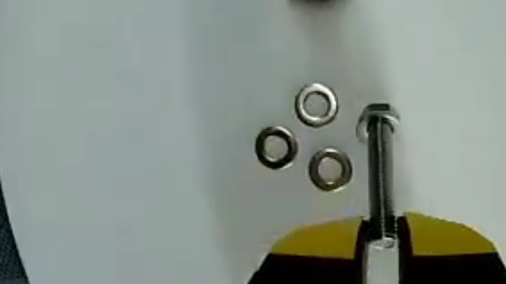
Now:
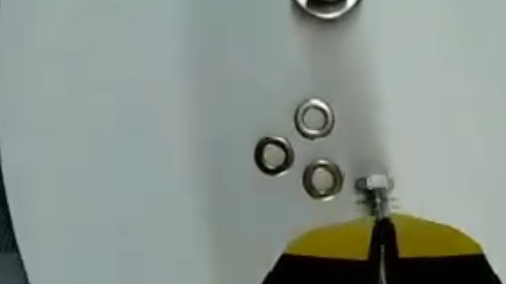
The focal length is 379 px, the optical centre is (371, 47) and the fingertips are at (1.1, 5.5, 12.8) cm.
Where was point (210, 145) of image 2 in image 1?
[211, 143]
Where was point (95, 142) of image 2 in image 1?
[92, 147]
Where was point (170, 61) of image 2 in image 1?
[163, 57]
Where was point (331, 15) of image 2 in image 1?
out of view
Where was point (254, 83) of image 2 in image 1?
[251, 72]
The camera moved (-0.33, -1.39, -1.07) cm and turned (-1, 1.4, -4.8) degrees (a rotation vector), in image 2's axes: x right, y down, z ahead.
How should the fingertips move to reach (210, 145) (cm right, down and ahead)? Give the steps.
Match in image 1: (211, 143)
Lens distortion: too large to triangulate
Depth ≈ 16.8 cm
Right of the camera ≈ -7.9 cm
Down from the camera ≈ 4.8 cm
Offset = (right, down, depth) - fingertips = (-7.9, 4.8, 16.8) - (1.1, 5.5, 12.8) = (-9.0, -0.7, 4.0) cm
Would the fingertips close on that exact spot? no
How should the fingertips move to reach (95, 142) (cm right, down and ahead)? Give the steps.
Match in image 1: (92, 147)
Lens distortion: too large to triangulate
Depth ≈ 15.8 cm
Right of the camera ≈ -14.8 cm
Down from the camera ≈ 5.1 cm
Offset = (right, down, depth) - fingertips = (-14.8, 5.1, 15.8) - (1.1, 5.5, 12.8) = (-15.9, -0.4, 3.0) cm
Would the fingertips close on that exact spot? no
